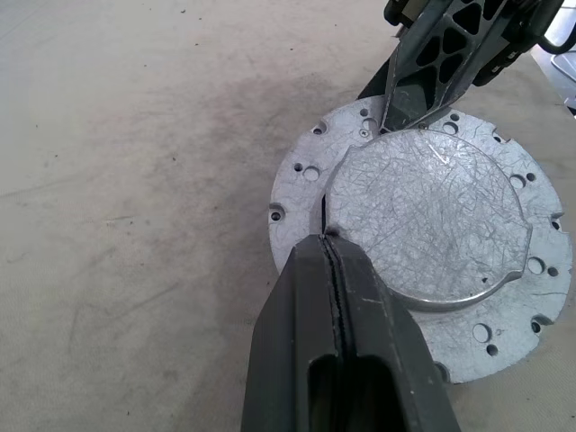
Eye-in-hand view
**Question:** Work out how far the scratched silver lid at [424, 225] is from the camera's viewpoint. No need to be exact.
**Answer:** I'd say 10cm.

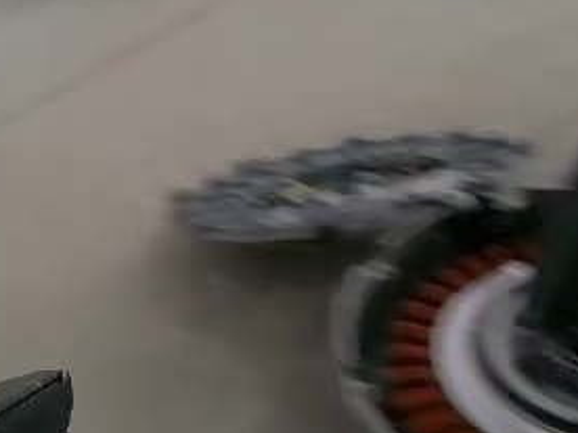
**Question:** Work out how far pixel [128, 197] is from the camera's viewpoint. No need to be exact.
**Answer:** I'd say 25cm.

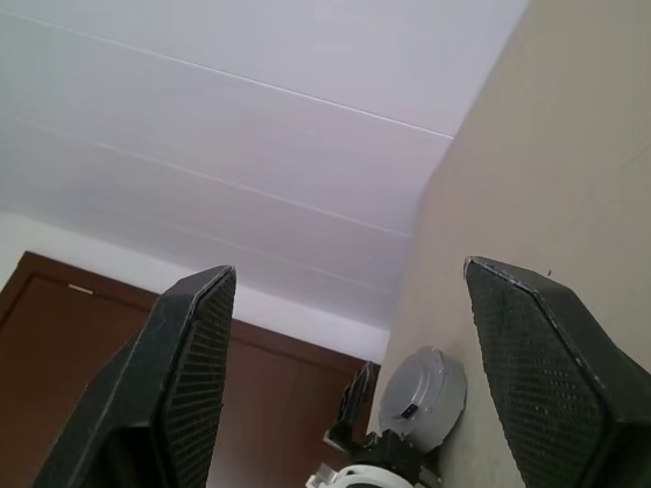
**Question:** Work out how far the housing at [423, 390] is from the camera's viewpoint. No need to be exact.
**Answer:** I'd say 38cm.

